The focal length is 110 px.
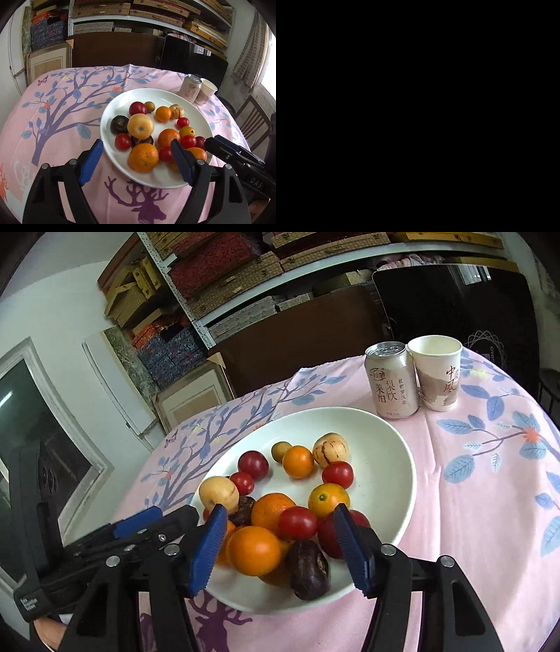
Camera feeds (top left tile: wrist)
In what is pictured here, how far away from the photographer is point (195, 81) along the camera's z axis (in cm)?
27.5

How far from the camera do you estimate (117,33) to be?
0.739m

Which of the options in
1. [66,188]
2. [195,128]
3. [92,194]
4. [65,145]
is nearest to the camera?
[66,188]

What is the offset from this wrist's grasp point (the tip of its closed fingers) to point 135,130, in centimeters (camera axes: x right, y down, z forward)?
(-0.2, -0.9, 3.1)

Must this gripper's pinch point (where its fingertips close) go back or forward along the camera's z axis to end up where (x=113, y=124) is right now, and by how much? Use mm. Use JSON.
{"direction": "forward", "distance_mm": 67}

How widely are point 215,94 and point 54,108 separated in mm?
1651

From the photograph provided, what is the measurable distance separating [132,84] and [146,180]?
29.7 centimetres

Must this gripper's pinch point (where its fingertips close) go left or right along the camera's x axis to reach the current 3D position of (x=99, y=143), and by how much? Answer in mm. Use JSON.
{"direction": "left", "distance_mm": 40}

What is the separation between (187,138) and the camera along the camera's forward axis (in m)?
0.169

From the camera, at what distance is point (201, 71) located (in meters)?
0.963

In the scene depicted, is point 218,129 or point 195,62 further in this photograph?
point 195,62

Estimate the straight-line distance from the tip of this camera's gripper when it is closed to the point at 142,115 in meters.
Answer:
0.050

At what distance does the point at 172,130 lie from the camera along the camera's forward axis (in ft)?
0.606

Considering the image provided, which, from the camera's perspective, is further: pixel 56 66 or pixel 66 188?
pixel 56 66

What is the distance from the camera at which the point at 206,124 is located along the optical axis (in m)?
0.232

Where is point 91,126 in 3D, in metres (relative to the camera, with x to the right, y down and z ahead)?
(-0.099, 0.028, 0.219)

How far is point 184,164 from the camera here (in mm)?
78

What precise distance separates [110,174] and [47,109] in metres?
0.246

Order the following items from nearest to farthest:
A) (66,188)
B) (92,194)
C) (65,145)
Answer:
(66,188)
(92,194)
(65,145)

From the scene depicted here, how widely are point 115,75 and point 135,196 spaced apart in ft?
1.219

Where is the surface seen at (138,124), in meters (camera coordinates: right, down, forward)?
(0.003, 0.017, 0.161)

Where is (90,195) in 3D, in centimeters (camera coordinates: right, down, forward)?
(-7.4, 13.3, 12.1)

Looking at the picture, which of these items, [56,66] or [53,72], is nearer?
[53,72]

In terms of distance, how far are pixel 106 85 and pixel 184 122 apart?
0.855 feet

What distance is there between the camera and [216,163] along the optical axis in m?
0.184

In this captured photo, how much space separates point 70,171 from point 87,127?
6.48 inches

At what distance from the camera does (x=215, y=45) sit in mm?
832
